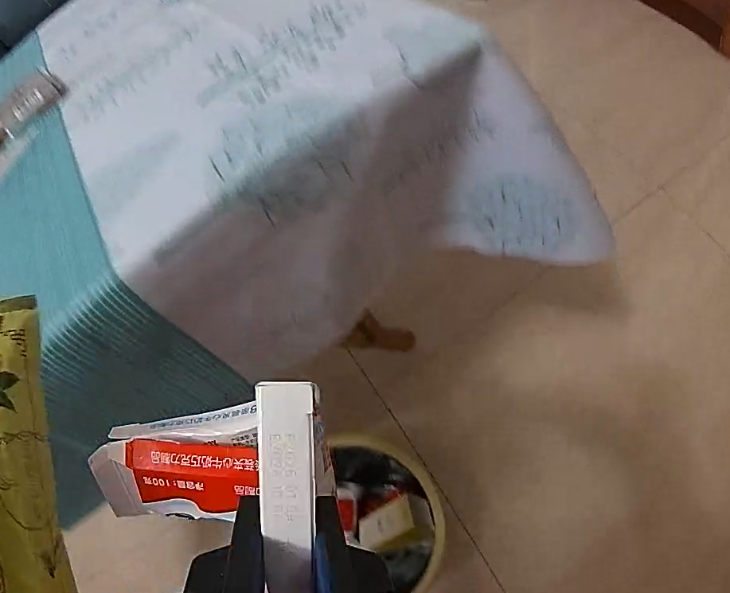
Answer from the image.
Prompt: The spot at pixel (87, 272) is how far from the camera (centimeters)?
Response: ~27.4 centimeters

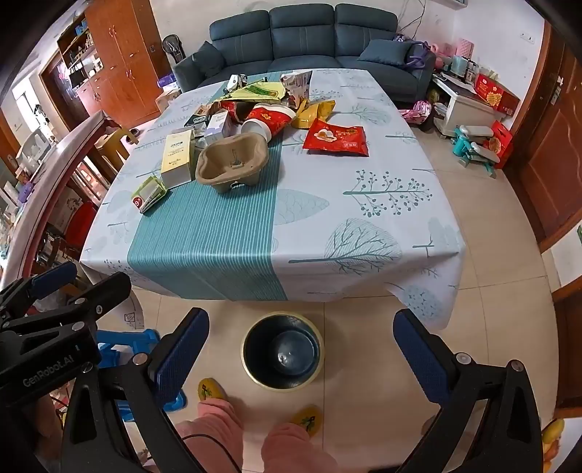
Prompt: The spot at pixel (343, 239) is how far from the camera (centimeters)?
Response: ~28.7 centimeters

